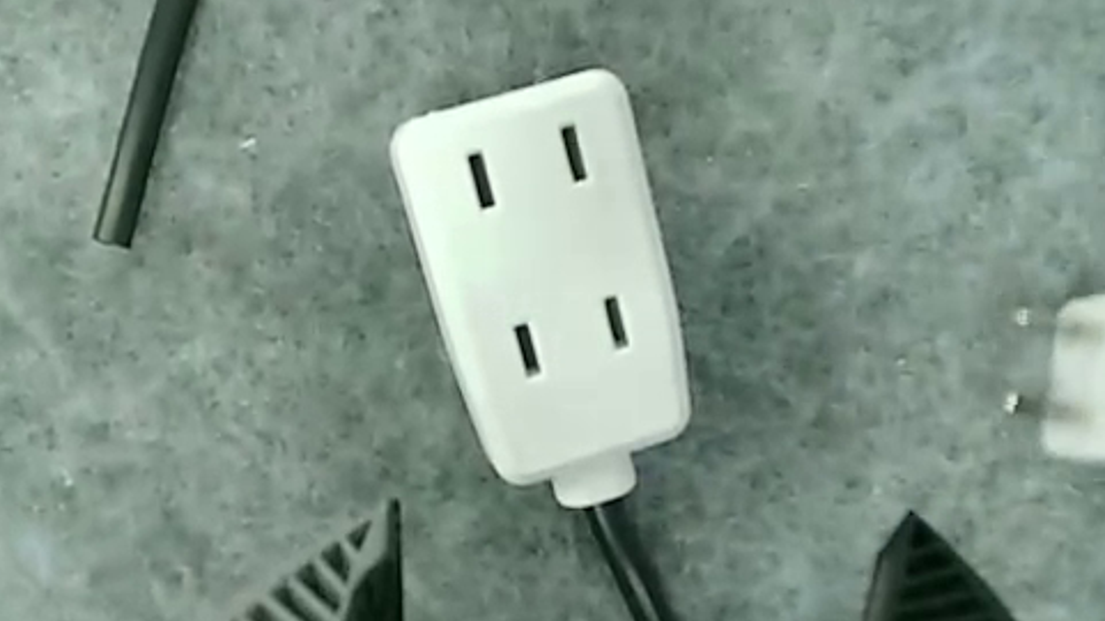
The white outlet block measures 1.2 inches across.
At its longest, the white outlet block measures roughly 2.2 inches.
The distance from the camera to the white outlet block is 5.1 inches.
